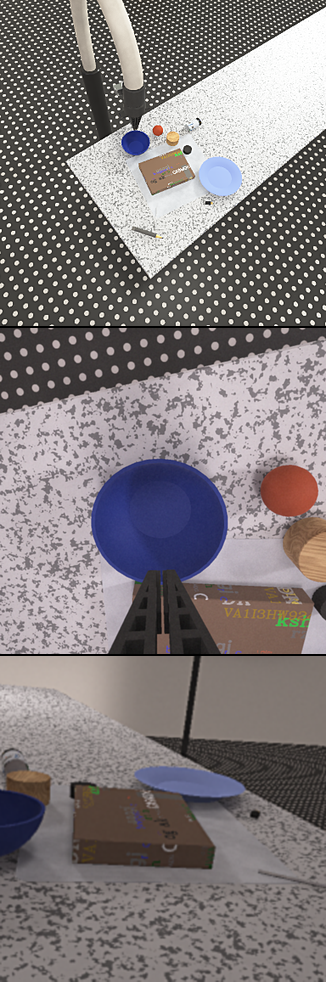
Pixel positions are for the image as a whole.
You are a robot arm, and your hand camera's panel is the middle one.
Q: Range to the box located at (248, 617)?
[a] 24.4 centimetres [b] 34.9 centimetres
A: [a]
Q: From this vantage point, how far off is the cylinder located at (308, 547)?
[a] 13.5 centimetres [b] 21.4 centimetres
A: [b]
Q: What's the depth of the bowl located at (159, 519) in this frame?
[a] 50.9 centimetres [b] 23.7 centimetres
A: [b]
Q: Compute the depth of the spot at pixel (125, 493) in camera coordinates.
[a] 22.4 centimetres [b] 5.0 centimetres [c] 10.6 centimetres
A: [a]
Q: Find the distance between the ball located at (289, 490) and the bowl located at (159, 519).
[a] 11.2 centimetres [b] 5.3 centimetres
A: [a]
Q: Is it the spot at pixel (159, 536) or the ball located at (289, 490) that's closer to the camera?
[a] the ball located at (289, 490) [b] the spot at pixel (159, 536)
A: [a]
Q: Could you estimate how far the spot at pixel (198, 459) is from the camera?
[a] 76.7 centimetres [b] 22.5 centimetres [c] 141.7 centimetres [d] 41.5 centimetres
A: [b]
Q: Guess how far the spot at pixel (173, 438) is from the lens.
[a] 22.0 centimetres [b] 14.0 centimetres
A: [a]
